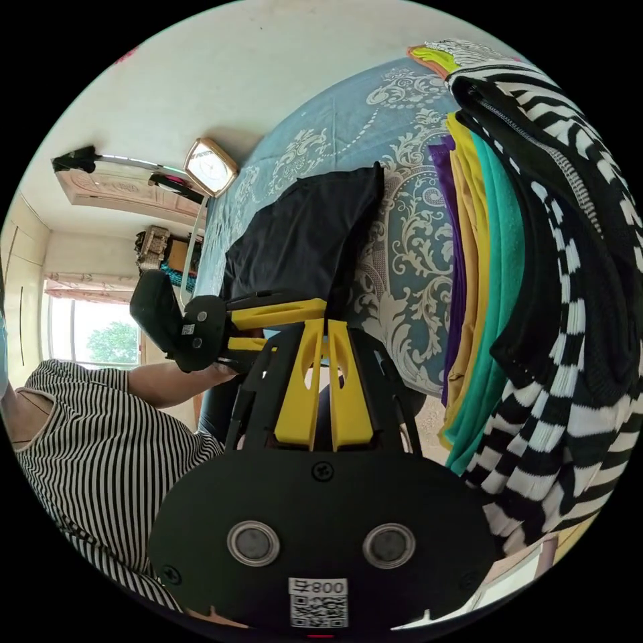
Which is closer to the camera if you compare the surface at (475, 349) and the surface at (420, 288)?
surface at (475, 349)
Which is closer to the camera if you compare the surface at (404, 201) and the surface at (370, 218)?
surface at (404, 201)
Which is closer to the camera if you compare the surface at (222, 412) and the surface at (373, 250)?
surface at (373, 250)
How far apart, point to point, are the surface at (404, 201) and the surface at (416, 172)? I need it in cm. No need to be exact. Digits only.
6
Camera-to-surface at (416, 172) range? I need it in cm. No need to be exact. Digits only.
21
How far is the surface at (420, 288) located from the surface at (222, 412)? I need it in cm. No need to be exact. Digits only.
56
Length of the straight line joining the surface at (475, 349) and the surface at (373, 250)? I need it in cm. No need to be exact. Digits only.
19
